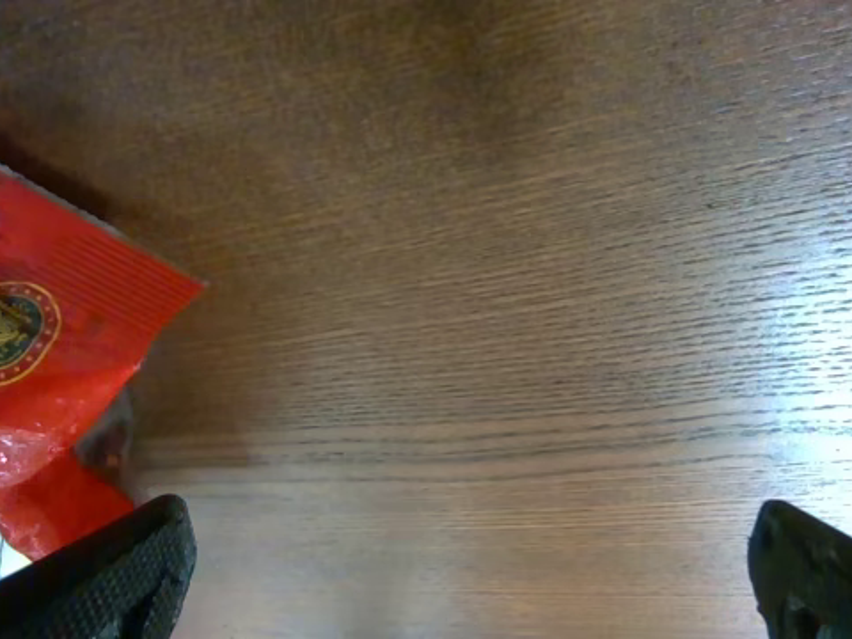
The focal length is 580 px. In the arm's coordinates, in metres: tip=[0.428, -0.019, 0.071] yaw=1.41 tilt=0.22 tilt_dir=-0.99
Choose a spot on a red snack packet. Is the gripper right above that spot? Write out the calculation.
Red snack packet: pixel (41, 302)
Spot straight below the gripper: (515, 291)
Offset right in the picture: about -0.119 m
Offset up in the picture: about 0.004 m
Picture right, in the arm's axes = (cos(yaw), sin(yaw)) = (cos(1.41), sin(1.41)) = (0.160, 0.987)
Picture up, in the arm's axes = (-sin(yaw), cos(yaw)) = (-0.987, 0.160)
Move = offset right * picture right + offset up * picture up = -0.119 * (0.160, 0.987) + 0.004 * (-0.987, 0.160) = (-0.023, -0.117) m
New position = tip + move = (0.428, -0.019) + (-0.023, -0.117) = (0.405, -0.136) m
Length of the move = sqrt((-0.023)^2 + (-0.117)^2) = 0.119 m
Lined up (within 0.02 m)? 0.119 >= 0.02, so no
